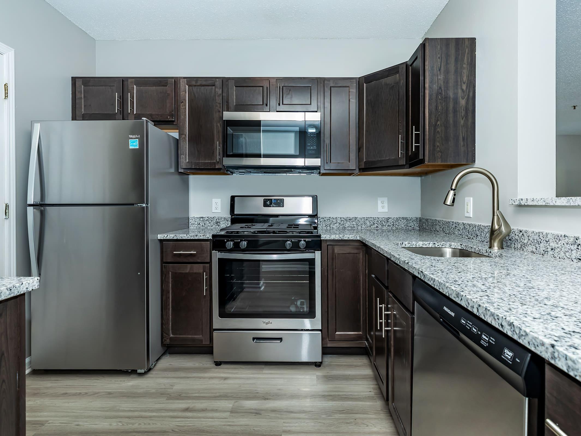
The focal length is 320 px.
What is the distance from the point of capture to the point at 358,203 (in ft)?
9.48

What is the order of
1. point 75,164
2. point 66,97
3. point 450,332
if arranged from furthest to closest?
point 66,97, point 75,164, point 450,332

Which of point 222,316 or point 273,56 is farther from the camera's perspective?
point 273,56

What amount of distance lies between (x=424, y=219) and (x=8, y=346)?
269 centimetres

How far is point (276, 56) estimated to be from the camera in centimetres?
283

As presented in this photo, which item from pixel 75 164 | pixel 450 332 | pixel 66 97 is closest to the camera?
pixel 450 332

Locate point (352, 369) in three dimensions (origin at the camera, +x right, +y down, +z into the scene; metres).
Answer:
(0.42, 1.03, 2.19)

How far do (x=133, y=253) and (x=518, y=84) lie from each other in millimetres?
2348

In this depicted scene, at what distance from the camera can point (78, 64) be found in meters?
2.64

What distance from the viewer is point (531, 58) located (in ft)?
5.06

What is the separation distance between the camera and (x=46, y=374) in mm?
2149

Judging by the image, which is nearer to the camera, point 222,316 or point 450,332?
point 450,332

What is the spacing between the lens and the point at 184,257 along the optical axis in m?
2.30

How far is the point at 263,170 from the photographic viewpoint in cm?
255

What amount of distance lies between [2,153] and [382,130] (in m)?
2.50

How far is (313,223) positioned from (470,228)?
47.9 inches

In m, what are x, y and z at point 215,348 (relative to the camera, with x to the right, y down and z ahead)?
(-0.52, 0.92, 2.26)

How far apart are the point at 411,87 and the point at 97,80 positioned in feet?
7.66

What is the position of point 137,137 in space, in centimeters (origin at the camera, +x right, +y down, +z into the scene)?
(-98, -52, 205)

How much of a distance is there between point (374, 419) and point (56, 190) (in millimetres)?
2332

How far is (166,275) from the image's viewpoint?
7.50 feet

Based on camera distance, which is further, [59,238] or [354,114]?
[354,114]

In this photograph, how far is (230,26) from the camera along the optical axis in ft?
8.58
